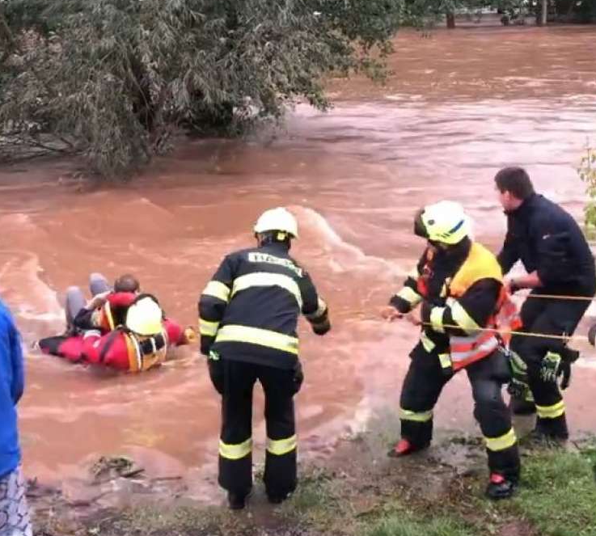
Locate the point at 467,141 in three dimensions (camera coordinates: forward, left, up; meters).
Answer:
(17.81, -3.17, 2.37)

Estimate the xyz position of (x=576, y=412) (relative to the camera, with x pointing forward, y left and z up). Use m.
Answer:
(6.63, -1.94, -1.01)

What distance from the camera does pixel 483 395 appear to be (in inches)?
210

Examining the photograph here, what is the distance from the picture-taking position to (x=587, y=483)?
527cm

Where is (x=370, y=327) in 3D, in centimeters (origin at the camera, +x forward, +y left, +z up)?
(860, -66, -53)

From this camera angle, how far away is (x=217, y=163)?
16515mm

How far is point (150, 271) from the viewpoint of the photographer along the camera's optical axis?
10.5 metres

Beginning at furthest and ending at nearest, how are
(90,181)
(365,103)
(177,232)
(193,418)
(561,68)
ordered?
1. (561,68)
2. (365,103)
3. (90,181)
4. (177,232)
5. (193,418)

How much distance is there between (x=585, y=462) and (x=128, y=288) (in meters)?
3.90

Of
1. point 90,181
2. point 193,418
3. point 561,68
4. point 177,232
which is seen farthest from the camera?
point 561,68

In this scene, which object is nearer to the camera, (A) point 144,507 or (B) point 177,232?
(A) point 144,507

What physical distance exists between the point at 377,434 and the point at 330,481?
0.85m

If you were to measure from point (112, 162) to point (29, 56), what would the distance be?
221 cm

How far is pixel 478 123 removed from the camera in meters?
20.0

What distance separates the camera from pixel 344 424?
6.55 meters

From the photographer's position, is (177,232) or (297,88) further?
(297,88)

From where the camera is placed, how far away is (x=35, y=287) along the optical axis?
33.1 feet

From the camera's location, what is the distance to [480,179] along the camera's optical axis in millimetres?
14657

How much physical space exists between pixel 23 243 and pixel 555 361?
305 inches

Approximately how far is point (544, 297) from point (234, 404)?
2189 millimetres

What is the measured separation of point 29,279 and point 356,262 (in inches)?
142

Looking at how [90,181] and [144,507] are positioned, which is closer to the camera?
[144,507]

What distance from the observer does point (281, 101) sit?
15.7 metres
